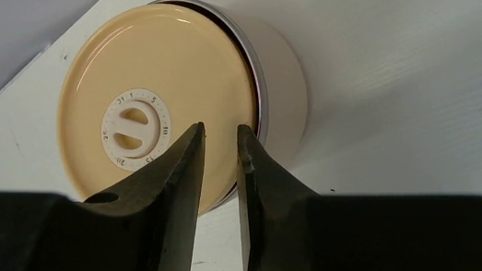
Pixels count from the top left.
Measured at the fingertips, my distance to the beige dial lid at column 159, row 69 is 2 in.
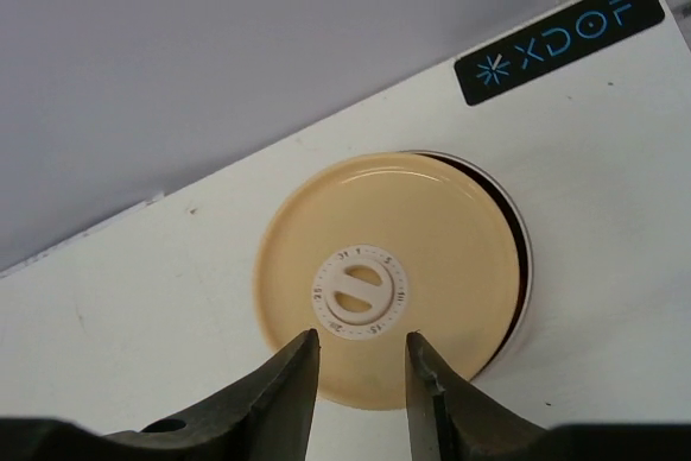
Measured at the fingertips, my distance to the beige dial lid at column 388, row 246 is 3 in.
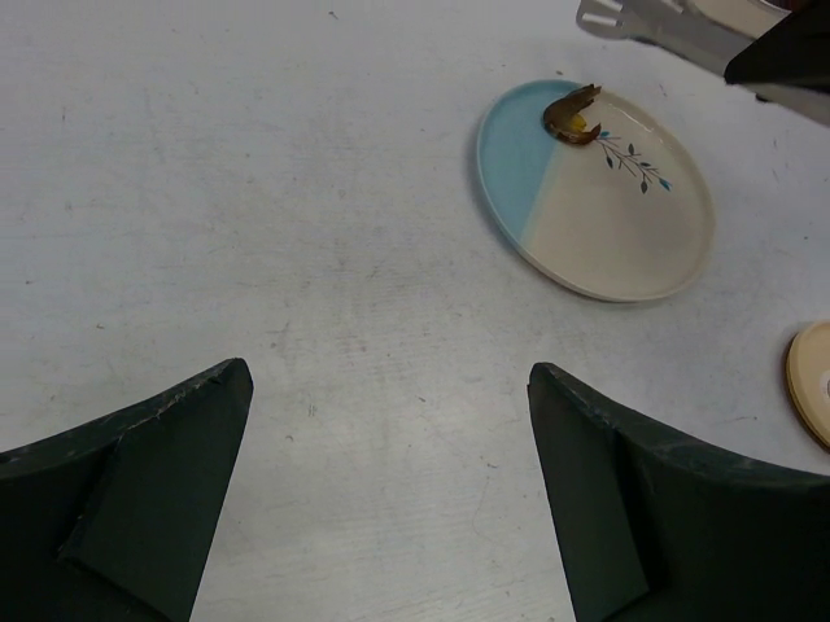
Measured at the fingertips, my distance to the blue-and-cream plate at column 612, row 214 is 12 in.
